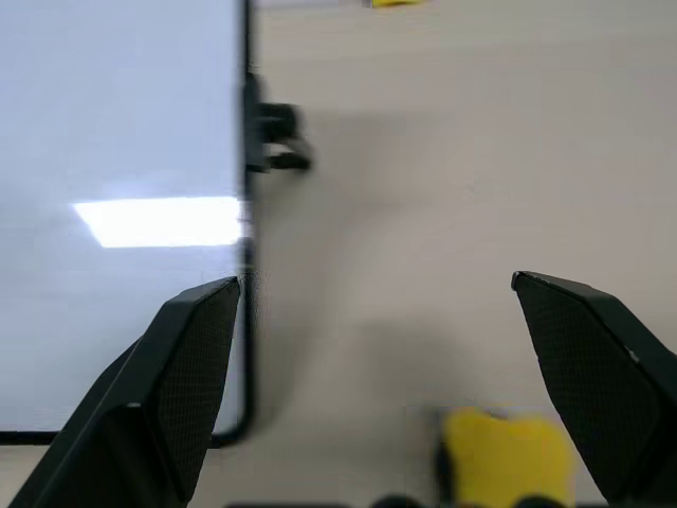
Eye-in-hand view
(1) How far is the spot at pixel column 113, row 365 from me, looking through this camera in m?
Solution: 0.070 metres
(2) hey which is further back, the spot at pixel column 563, row 361 or the spot at pixel column 110, row 411
Solution: the spot at pixel column 563, row 361
(3) what is distance between the spot at pixel column 563, row 361 and the spot at pixel column 113, row 365
(in m)
Solution: 0.084 metres
(4) Figure out whether the spot at pixel column 215, row 283 or the spot at pixel column 163, row 384 is nearer the camera.
Solution: the spot at pixel column 163, row 384
(5) Camera distance of the spot at pixel column 603, row 471 in m?
Solution: 0.071 metres
(6) Give the depth of the spot at pixel column 187, row 433 relative to the camera. (in m)
Solution: 0.070 metres
